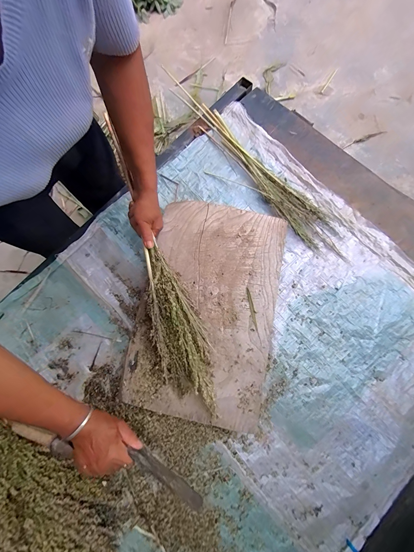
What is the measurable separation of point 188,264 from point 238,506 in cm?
53.5

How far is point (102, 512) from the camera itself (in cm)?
50.3

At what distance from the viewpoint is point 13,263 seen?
44.44 inches

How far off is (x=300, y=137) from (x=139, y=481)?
36.69 inches

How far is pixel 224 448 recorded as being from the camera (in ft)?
1.791

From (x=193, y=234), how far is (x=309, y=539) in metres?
0.697

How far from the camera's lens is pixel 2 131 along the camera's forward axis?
0.283 m

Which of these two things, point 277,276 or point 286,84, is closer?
point 277,276

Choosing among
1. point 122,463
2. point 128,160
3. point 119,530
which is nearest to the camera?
point 122,463

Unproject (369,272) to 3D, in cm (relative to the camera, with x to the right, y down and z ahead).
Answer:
(41.2, -0.9, 62.2)

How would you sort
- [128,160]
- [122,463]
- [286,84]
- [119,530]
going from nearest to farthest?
[122,463], [128,160], [119,530], [286,84]

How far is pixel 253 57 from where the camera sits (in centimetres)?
137.6

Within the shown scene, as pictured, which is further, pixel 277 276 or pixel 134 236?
pixel 134 236

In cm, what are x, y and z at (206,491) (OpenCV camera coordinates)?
(-0.1, 46.3, 52.5)

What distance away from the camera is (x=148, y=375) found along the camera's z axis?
52.6 centimetres

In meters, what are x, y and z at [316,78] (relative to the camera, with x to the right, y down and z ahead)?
(0.607, -1.098, 1.360)

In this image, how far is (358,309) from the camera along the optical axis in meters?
0.601

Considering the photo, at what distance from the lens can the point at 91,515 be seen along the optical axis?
19.07 inches

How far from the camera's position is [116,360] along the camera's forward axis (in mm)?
579

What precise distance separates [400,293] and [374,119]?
1264 mm

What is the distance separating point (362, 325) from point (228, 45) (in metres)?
1.672

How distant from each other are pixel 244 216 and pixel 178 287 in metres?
0.245

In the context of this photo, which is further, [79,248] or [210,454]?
[79,248]
